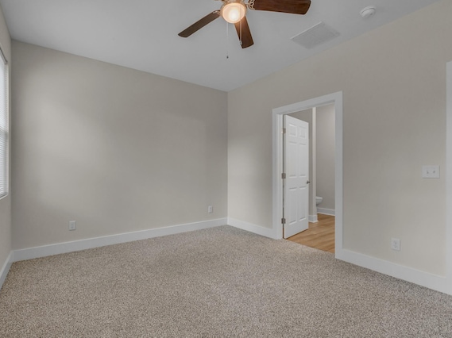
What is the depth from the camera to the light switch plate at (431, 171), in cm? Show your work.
Edges: (422, 171), (439, 171)
Real size across the line of sight ≈ 16.4 cm
Size in pixels = 439 - 422 = 17 px
Focal length ≈ 240 px
Distance from the camera = focal length * real size / size in pixels = 240 * 16.4 / 17 = 231.5 cm
